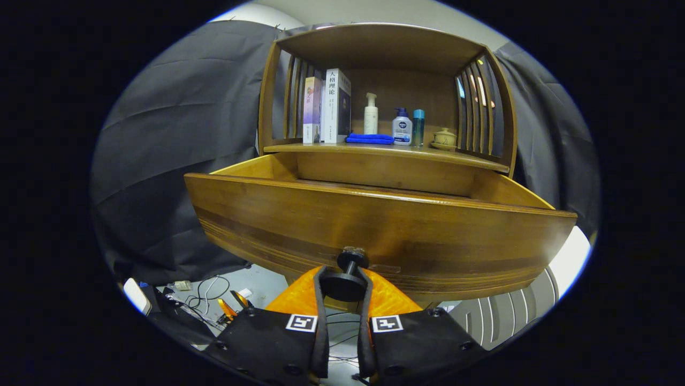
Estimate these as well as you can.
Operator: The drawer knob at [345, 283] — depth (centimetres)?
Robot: 11.5
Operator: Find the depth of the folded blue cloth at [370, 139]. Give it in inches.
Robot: 18.1
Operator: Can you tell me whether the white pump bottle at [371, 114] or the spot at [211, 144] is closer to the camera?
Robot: white pump bottle at [371, 114]
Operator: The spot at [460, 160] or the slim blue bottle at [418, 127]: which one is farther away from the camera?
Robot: slim blue bottle at [418, 127]
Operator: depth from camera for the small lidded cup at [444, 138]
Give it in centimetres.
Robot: 45.3
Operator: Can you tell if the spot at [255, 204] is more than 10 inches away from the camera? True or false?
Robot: False
